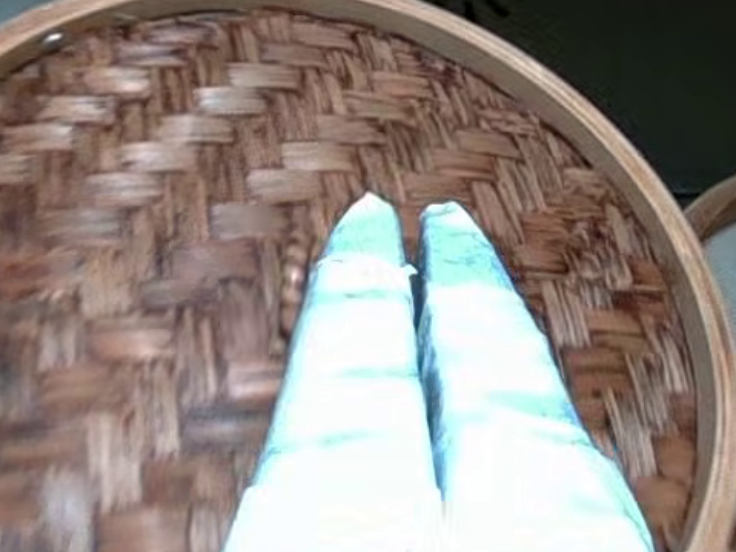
The spot at column 168, row 314 is at a depth of 29.1 cm.
In camera coordinates, the spot at column 151, row 314 has a depth of 29.0 cm.
The estimated depth of the spot at column 684, row 11 from the camera is 65.7 cm.
The estimated distance from the spot at column 168, row 314 to the spot at column 151, row 314 is 0.5 cm.
The image puts the spot at column 172, row 395 at a depth of 27.9 cm.
